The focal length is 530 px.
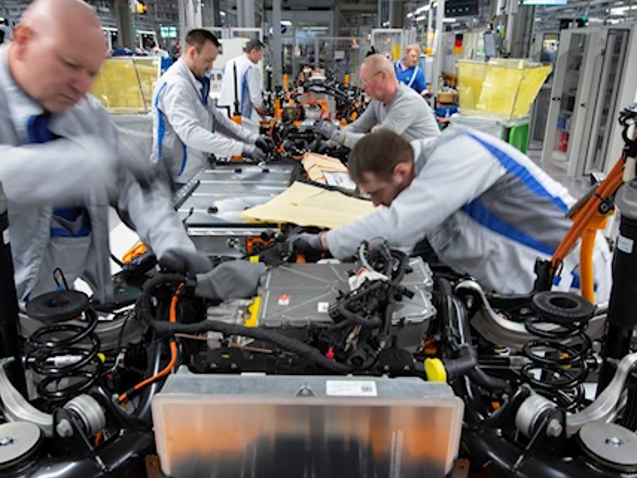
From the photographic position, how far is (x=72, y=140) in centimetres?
149

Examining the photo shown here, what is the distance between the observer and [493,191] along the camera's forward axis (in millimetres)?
2175

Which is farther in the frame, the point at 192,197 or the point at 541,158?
the point at 541,158

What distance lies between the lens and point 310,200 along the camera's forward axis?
2711 millimetres

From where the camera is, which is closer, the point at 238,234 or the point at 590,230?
the point at 590,230

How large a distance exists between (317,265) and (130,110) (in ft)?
26.9

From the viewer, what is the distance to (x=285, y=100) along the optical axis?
25.2 ft

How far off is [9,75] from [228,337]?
958mm

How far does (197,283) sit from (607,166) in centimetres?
673

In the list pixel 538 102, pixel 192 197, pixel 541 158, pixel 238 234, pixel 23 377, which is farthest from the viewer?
pixel 538 102

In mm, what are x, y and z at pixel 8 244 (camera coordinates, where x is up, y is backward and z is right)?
(-13, -1179, -693)

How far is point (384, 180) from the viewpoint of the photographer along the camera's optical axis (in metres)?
2.16

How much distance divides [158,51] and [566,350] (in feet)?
39.7

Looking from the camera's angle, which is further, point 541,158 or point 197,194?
point 541,158

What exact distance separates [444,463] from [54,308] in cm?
99

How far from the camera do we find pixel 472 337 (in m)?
1.86

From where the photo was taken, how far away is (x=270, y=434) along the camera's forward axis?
1071 mm

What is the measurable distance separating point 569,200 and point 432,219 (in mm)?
701

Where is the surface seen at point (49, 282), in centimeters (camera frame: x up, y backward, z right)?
(-14, -174, -88)

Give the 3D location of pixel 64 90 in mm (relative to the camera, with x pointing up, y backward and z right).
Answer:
(402, -1426, -686)

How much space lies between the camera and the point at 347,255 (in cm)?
193

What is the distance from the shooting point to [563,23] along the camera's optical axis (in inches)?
347

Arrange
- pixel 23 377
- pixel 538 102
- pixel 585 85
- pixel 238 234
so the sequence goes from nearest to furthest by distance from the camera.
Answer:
1. pixel 23 377
2. pixel 238 234
3. pixel 585 85
4. pixel 538 102
